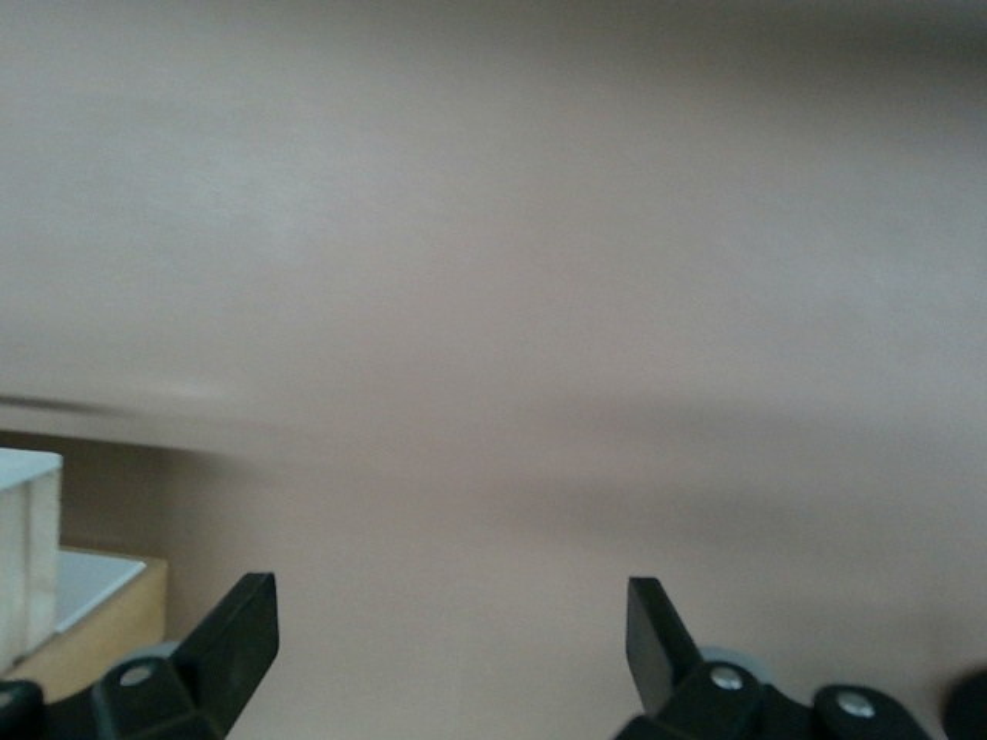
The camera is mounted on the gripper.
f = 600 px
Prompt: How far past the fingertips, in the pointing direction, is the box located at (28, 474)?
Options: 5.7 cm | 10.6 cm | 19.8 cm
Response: 19.8 cm

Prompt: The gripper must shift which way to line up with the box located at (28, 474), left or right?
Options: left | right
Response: left

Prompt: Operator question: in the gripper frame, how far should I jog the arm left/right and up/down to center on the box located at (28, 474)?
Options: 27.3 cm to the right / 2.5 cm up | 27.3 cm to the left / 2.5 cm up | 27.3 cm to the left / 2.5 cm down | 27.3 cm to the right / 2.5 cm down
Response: 27.3 cm to the left / 2.5 cm down

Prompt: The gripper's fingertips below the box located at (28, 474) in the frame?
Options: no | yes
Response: yes

